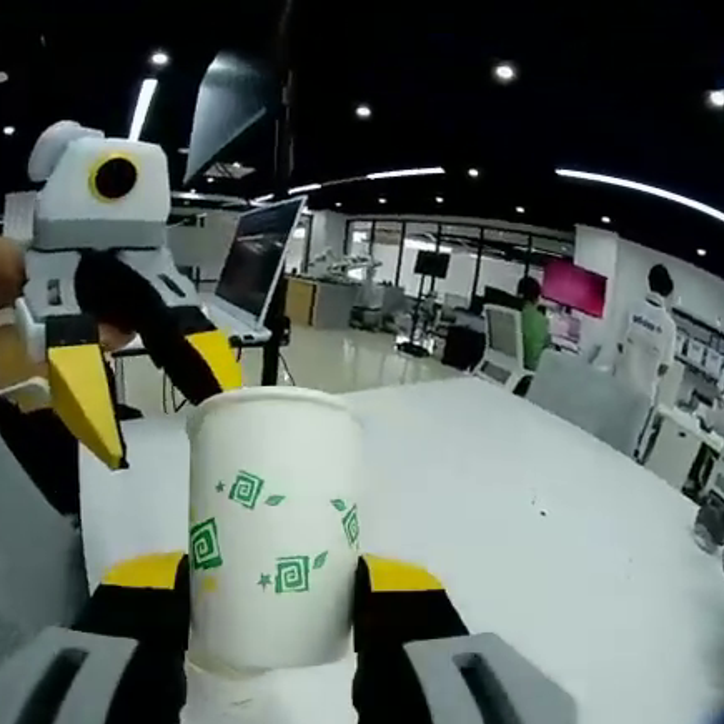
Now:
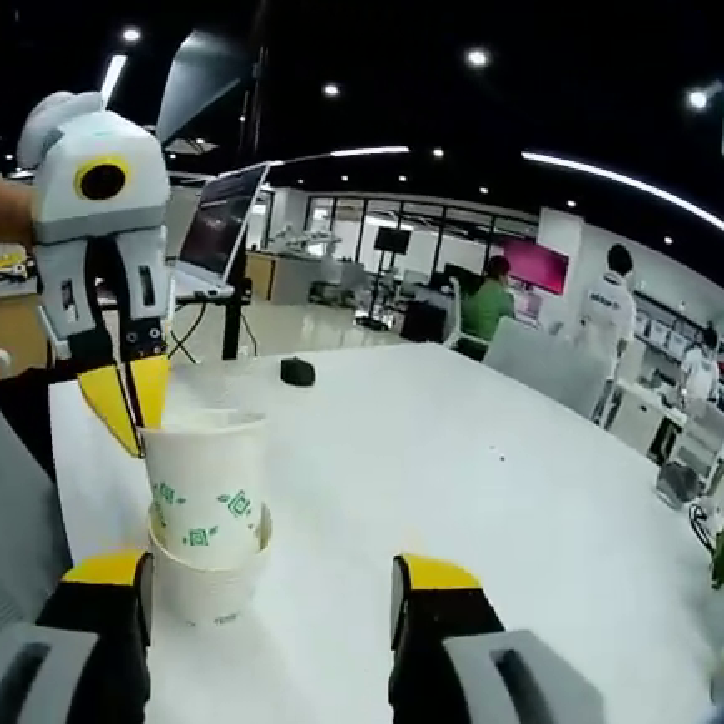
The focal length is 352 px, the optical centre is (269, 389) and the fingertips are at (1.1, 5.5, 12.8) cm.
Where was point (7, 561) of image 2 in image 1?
[27, 612]
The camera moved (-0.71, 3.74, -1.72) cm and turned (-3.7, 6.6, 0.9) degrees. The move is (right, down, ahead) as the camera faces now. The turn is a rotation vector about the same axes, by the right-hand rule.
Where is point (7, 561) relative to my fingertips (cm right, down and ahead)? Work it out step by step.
Match in image 1: (27, 612)
Lens distortion: too large to triangulate
Depth by eye: about 19.1 cm
Right of the camera: about -20.3 cm
Down from the camera: about 13.3 cm
Offset = (right, down, depth) - fingertips = (-20.3, 13.3, 19.1) - (1.1, 5.5, 12.8) = (-21.4, 7.8, 6.3) cm
Between the fingers? no
